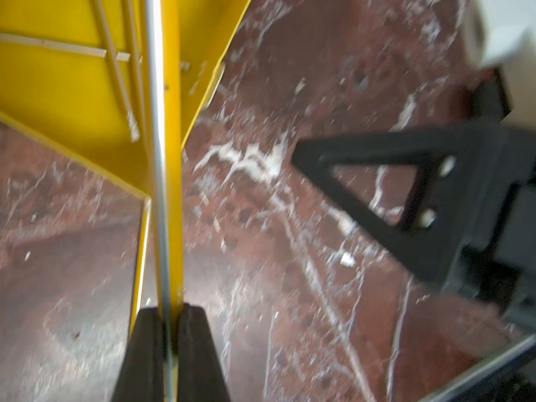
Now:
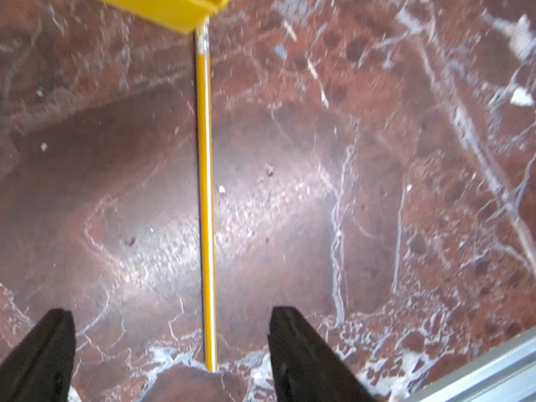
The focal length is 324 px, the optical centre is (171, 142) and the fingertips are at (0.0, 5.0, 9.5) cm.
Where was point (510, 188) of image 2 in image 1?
[343, 322]
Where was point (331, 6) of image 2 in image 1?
[231, 186]
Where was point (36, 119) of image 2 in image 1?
[26, 235]
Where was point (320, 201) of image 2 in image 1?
[215, 317]
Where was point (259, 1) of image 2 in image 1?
[187, 177]
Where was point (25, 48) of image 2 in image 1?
[30, 186]
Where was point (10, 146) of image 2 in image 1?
[3, 252]
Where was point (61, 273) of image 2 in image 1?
[17, 356]
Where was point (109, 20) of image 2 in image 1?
[90, 177]
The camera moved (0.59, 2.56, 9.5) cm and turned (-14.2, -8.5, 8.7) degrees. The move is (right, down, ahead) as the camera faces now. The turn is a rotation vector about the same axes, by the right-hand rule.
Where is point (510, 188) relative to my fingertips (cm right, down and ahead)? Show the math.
In image 1: (343, 322)
Lens distortion: small
With the camera's turn undone = (343, 322) rotated by (14.2, 8.5, -8.7) degrees = (410, 209)
Disparity in x = 410 - 510 = -100 px
Pixels from centre = 410 - 171 = 239 px
Depth = (focal length * move right - pixels from centre * move ahead) / disparity = (324 * 0.59 - 239 * 9.5) / (-100) = (191.16 - 2270.5) / (-100) = -2079.34 / (-100) = 20.8 cm
Right of the camera: about 21.9 cm
Down from the camera: about 2.8 cm
Offset = (right, down, depth) - fingertips = (21.9, 2.8, 20.8) - (0.0, 5.0, 9.5) = (21.9, -2.2, 11.3) cm
Between the fingers? no
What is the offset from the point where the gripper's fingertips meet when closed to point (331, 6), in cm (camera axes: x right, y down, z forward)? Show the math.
In image 1: (231, 186)
Lens distortion: small, but non-square pixels can throw off triangulation
Depth by eye: about 17.7 cm
Right of the camera: about 8.8 cm
Down from the camera: about -7.0 cm
Offset = (right, down, depth) - fingertips = (8.8, -7.0, 17.7) - (0.0, 5.0, 9.5) = (8.8, -12.0, 8.2) cm
Between the fingers? no
